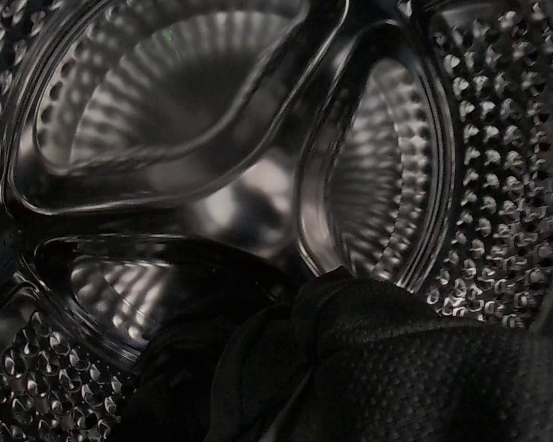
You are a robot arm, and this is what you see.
The perforated steel drum seen at (180, 67) appears at a camera distance of 8.9 inches.
The vector from pixel (472, 154) to pixel (205, 125) has a length of 10.9 inches.
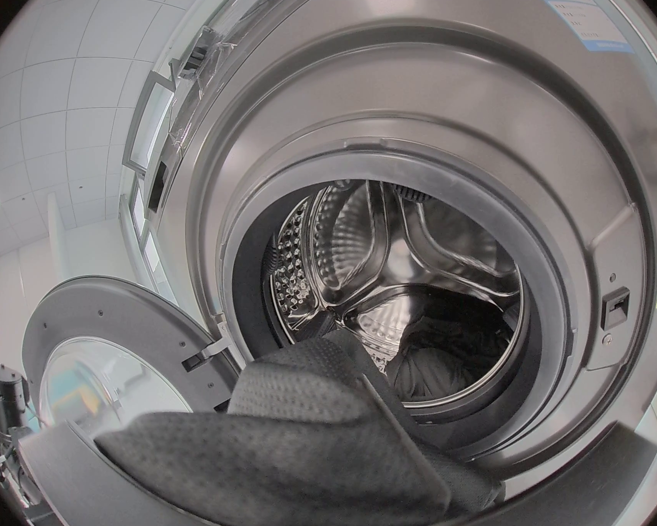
Pixel (413, 350) appears at a camera distance of 14.9 inches.
The vector from pixel (430, 302) to pixel (289, 110) has a length of 16.4 inches.
